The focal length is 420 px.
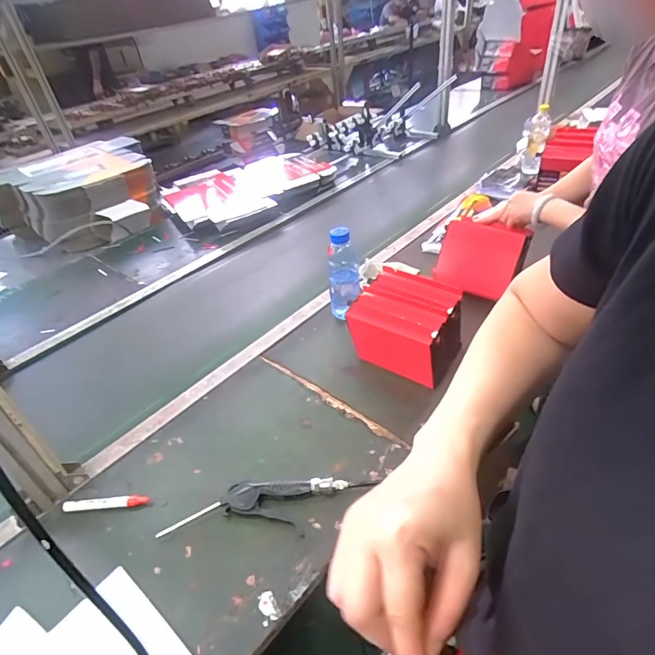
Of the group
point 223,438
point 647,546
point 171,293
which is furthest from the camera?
point 171,293

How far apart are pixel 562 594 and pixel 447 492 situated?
0.084 m

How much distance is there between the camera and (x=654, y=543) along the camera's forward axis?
162 mm

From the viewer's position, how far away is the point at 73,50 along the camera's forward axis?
2.116 metres

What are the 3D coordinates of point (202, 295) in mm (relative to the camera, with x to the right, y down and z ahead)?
(-335, -87, 1133)

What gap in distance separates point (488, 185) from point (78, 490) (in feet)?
4.276

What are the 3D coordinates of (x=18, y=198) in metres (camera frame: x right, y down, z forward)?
(-0.957, -0.400, 1.313)

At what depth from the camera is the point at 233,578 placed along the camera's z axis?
0.558 meters

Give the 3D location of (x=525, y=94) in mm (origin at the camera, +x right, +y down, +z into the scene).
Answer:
(936, -1103, 2004)

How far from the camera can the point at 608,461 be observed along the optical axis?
187mm

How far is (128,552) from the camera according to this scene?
1.935ft

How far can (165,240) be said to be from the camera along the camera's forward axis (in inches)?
52.15

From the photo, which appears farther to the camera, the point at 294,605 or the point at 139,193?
the point at 139,193

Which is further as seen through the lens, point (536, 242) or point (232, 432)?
point (536, 242)

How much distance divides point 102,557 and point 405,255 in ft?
2.881

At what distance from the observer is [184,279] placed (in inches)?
44.42

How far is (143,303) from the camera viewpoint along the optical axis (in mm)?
1054

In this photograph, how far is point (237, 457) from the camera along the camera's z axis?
2.289ft

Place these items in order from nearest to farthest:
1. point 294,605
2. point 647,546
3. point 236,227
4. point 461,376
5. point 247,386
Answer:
point 647,546, point 461,376, point 294,605, point 247,386, point 236,227

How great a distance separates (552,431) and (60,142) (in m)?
2.843

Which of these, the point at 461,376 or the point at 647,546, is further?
the point at 461,376

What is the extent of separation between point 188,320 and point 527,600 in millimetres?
1023

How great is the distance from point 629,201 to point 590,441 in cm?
13.8
